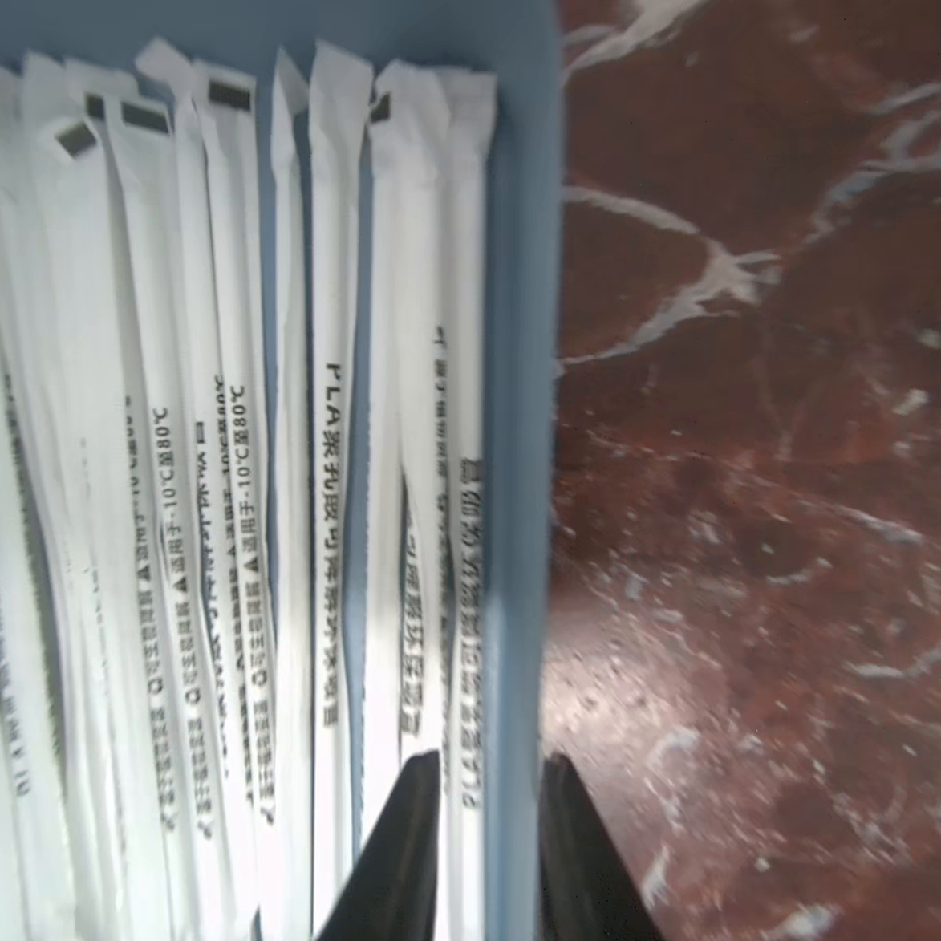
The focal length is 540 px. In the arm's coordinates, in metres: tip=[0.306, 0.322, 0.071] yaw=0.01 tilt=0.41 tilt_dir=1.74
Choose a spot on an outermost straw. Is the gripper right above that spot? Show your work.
Outermost straw: pixel (464, 582)
Spot straight below the gripper: (502, 658)
Gap right in the image ≈ -0.011 m
Gap up in the image ≈ 0.020 m
Image right, in the arm's axes = (cos(yaw), sin(yaw)) = (cos(0.01), sin(0.01)) = (1.000, 0.010)
Image up, in the arm's axes = (-sin(yaw), cos(yaw)) = (-0.010, 1.000)
Move = gap right * image right + gap up * image up = -0.011 * (1.000, 0.010) + 0.020 * (-0.010, 1.000) = (-0.011, 0.020) m
New position = tip + move = (0.306, 0.322) + (-0.011, 0.020) = (0.295, 0.342) m
Length of the move = sqrt((-0.011)^2 + 0.020^2) = 0.023 m
Lined up (within 0.02 m)? 0.023 >= 0.02, so no
